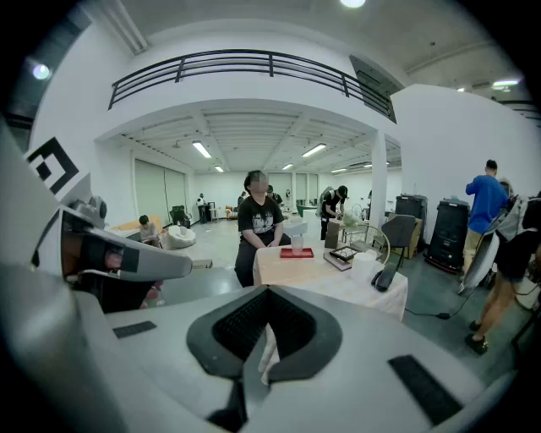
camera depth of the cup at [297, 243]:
0.72 m.
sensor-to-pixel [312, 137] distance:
3.01 m.
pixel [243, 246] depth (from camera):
1.08 m.
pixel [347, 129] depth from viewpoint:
2.45 m.
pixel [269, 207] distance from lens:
1.26 m.
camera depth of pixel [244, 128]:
2.49 m.
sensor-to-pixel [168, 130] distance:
1.90 m.
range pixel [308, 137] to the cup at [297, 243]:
3.41 m.
